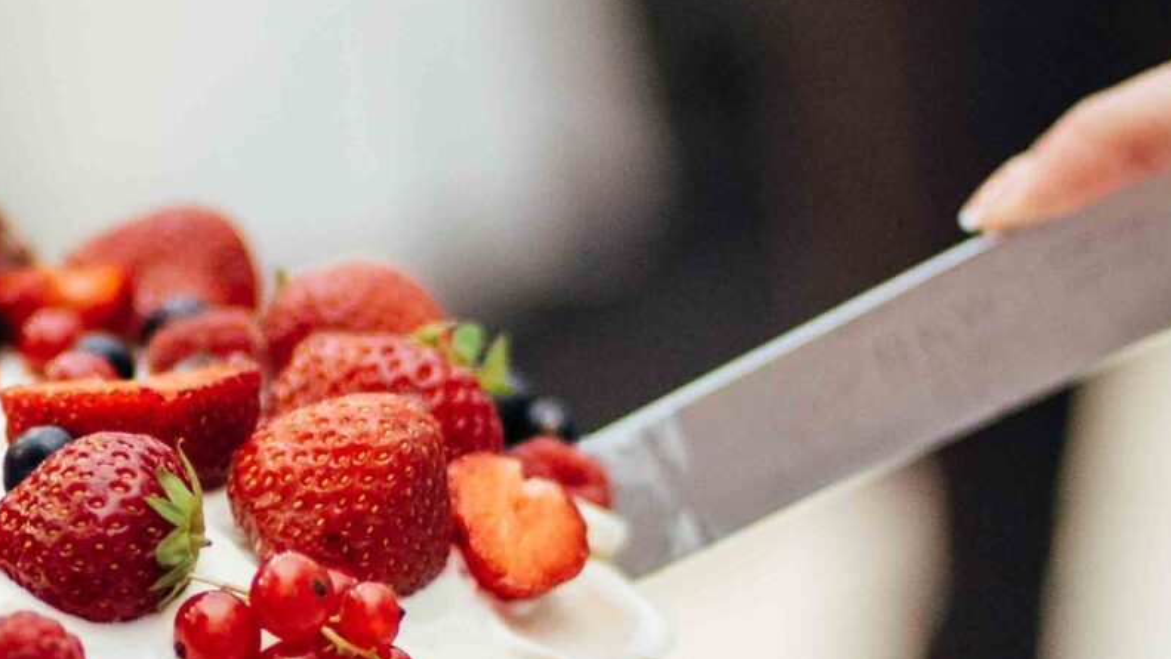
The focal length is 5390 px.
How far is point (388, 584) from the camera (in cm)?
82.6
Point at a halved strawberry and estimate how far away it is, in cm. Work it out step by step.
Position in the image: (151, 406)
Opposite edges: (0, 406), (261, 409)
Size in pixels = sqrt((261 - 0)^2 + (409 - 406)^2) = 261 px
Actual size: about 4.1 cm
Depth = focal length * actual size / size in pixels = 5390 * 4.1 / 261 = 84.7 cm
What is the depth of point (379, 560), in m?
0.822
